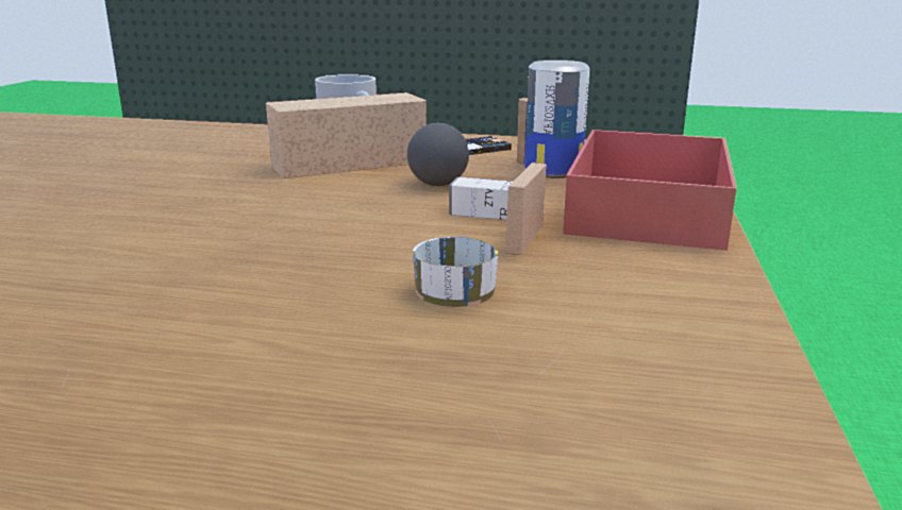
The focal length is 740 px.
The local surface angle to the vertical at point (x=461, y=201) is 0 deg.
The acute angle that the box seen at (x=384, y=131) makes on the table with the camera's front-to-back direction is 64 deg.
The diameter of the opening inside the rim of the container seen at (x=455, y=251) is 2.3 inches.
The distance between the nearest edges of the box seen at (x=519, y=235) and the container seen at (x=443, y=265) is 2.2 inches.
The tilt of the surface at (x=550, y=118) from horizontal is 90 deg.
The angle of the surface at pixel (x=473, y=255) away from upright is 3 deg.
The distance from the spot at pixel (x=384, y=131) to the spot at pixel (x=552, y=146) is 7.6 inches.
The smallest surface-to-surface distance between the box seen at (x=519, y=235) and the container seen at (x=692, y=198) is 0.8 inches.
